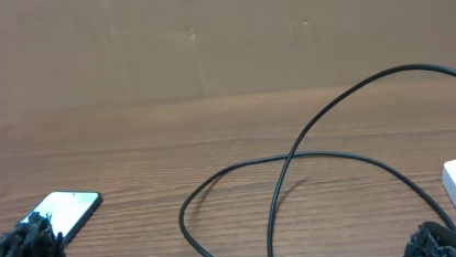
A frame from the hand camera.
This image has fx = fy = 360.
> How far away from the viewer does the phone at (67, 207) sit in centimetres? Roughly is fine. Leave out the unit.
41
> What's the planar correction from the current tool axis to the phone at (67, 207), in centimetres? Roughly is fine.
20 to the left / 21 down
